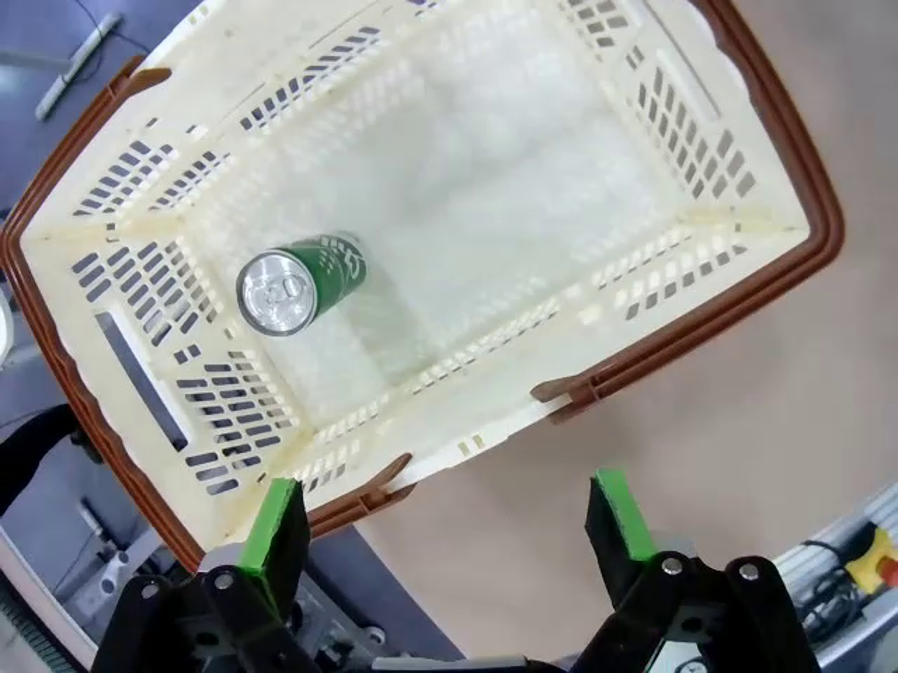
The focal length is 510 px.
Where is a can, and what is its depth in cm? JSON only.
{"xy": [288, 283], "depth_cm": 27.8}
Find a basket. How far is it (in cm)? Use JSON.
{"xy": [575, 182], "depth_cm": 36.5}
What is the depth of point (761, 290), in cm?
17.7
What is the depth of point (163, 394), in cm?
30.4
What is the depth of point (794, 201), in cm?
17.3
